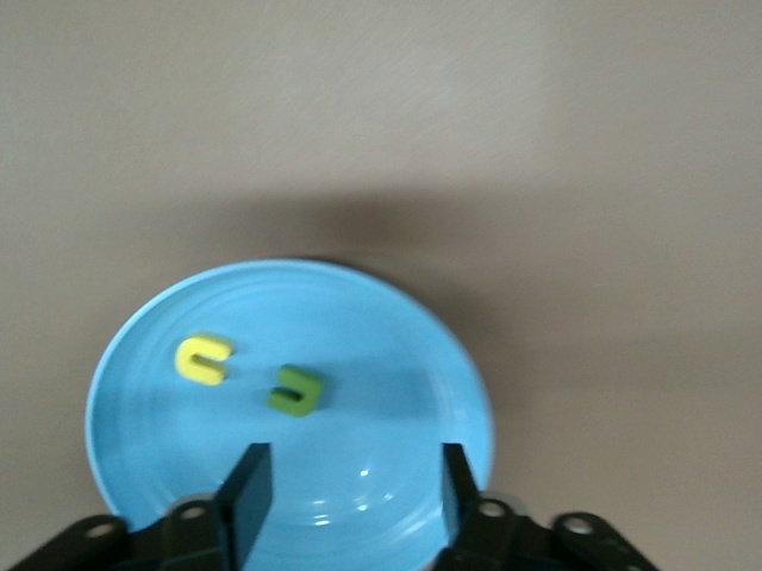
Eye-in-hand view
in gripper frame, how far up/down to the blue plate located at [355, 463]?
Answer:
Down: 3.8 centimeters
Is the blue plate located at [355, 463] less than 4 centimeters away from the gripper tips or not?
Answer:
No
